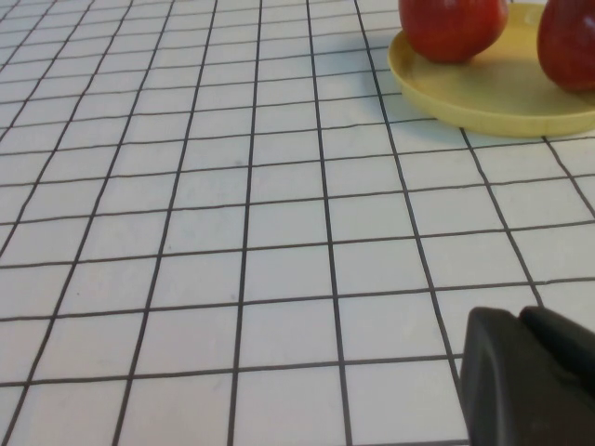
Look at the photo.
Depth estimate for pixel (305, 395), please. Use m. That's 0.245 meters.
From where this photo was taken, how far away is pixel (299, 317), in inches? Looks like 10.9 inches.
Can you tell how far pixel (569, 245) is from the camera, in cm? It's 29.2 centimeters away.
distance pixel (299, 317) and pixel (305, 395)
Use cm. It's about 4.3 centimeters.
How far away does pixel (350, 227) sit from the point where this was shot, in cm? About 32.1 centimeters from the camera.
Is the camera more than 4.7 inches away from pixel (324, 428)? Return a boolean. True
